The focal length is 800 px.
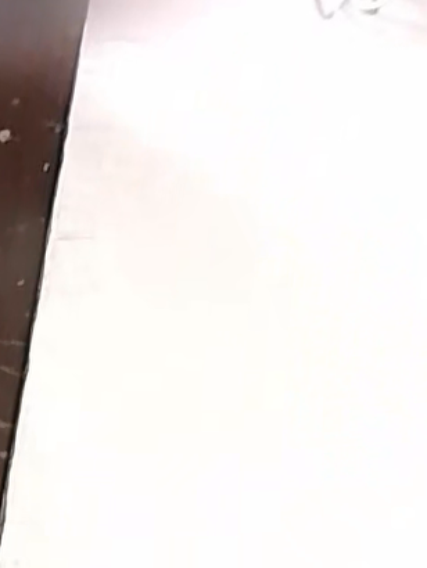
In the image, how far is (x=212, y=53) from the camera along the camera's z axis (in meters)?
0.287

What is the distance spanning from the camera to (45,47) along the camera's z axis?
0.282 meters

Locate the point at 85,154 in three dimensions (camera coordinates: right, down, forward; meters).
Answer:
(-0.041, -0.040, 0.260)

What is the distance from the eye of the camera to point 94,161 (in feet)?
0.851

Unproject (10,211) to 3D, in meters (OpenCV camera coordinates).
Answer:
(-0.065, -0.023, 0.257)

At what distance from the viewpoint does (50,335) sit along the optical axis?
0.232 metres

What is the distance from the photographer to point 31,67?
11.05 inches

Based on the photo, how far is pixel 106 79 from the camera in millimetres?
276

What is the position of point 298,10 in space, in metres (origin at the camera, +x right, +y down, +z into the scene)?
(0.028, -0.093, 0.296)

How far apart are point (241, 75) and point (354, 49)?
4.0 centimetres

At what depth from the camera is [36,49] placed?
28.3 centimetres

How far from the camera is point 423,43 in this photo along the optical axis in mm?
292

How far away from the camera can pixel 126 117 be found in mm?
271
